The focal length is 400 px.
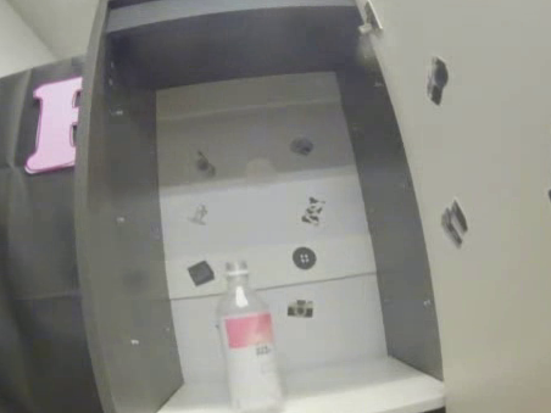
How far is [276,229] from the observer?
2.340 feet

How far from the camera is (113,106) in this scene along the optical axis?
0.512 metres

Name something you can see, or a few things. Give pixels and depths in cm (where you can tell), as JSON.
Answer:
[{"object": "clear bottle", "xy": [251, 347]}, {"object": "cabinet", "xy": [121, 282], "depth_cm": 44.8}]

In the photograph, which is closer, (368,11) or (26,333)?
(368,11)

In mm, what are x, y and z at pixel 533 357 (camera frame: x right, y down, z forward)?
(196, 125, 227)

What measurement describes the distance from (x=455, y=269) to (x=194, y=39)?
53.9 centimetres

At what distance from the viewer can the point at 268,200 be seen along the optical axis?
0.731 m

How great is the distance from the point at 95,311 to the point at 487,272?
37.6cm

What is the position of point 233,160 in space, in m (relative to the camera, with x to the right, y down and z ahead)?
(-0.082, -0.104, 0.757)

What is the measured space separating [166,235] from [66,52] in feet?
9.303

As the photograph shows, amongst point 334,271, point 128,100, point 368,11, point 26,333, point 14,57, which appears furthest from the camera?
point 14,57

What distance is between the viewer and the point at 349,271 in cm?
69.0

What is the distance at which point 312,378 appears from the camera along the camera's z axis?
22.34 inches

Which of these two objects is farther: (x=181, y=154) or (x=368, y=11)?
(x=181, y=154)

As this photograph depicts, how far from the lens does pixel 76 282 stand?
84.4cm

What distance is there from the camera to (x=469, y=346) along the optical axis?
321 mm

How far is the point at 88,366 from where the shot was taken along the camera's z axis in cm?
78.2

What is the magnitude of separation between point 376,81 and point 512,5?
330 millimetres
